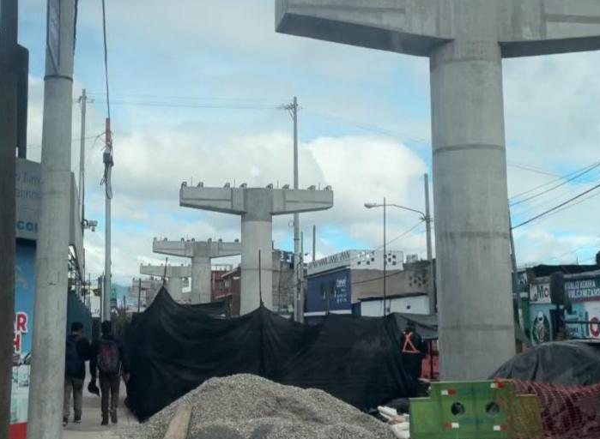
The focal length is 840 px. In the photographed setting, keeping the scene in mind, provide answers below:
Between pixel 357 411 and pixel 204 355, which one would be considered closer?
pixel 357 411

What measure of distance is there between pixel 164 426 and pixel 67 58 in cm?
669

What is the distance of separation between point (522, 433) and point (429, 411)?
1.24 m

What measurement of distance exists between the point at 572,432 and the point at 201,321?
8882mm

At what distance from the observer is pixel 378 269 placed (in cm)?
7826

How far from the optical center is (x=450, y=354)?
1723 centimetres

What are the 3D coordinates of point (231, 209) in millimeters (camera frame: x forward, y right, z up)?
(48660, -3987, 574)

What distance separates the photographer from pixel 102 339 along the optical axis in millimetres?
16610

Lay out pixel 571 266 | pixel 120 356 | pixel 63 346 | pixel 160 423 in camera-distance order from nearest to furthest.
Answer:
pixel 63 346 → pixel 160 423 → pixel 120 356 → pixel 571 266

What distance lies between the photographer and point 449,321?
56.6 ft

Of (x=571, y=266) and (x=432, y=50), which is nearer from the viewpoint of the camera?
(x=432, y=50)

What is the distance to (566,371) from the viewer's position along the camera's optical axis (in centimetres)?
1282

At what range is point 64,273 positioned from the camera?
31.1 feet

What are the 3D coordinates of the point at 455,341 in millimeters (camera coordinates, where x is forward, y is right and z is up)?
(17101, 3164, -2490)

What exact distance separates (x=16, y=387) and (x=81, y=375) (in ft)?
14.7

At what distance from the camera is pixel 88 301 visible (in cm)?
5690

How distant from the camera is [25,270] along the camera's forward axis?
11.9m

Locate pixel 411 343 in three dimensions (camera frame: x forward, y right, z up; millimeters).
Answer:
(19060, 2533, -2814)

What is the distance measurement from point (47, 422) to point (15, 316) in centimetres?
294

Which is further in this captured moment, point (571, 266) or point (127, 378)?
point (571, 266)

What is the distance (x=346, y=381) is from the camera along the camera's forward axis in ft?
60.3

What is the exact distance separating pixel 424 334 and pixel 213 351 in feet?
21.1

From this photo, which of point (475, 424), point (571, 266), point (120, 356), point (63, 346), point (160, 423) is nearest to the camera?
point (63, 346)
